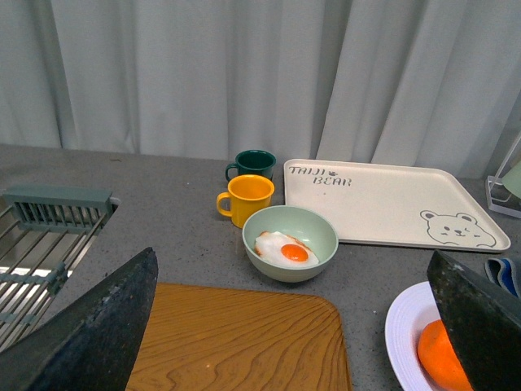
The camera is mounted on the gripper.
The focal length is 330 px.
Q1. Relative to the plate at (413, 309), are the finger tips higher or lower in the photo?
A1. Higher

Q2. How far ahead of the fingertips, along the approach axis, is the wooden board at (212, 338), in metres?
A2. 0.155 metres

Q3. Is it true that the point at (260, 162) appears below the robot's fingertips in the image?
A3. No

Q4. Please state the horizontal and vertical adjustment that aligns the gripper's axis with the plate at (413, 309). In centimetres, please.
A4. 17.3 centimetres to the right, then 23.9 centimetres down

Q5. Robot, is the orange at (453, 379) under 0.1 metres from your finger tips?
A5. No

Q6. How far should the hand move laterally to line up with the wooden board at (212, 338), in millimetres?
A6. 62 millimetres to the left

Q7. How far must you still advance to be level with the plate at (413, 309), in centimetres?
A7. 18.9 centimetres

